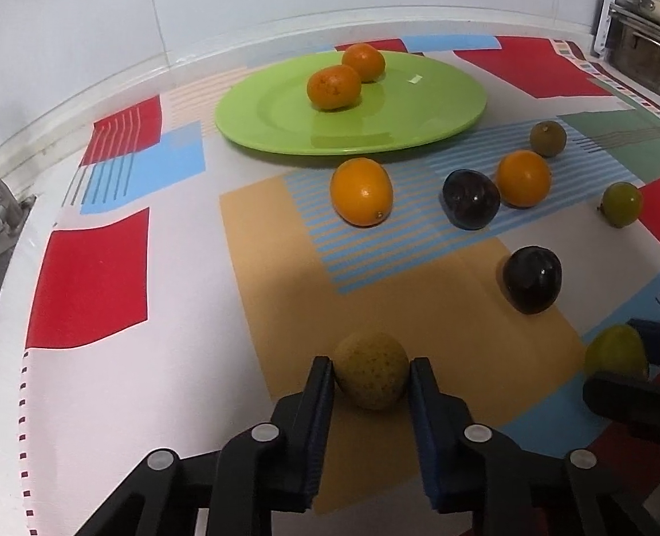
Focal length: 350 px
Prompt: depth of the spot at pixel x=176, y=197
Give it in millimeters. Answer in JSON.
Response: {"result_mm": 216}

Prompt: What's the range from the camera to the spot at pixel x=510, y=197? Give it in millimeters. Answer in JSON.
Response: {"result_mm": 168}

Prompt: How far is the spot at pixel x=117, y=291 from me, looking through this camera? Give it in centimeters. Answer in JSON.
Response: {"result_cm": 16.8}

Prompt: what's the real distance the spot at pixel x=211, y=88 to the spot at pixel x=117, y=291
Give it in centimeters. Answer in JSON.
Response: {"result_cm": 25.5}

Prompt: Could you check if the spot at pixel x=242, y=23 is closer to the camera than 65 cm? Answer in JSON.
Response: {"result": true}

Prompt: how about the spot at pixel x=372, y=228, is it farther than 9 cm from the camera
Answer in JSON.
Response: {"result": true}

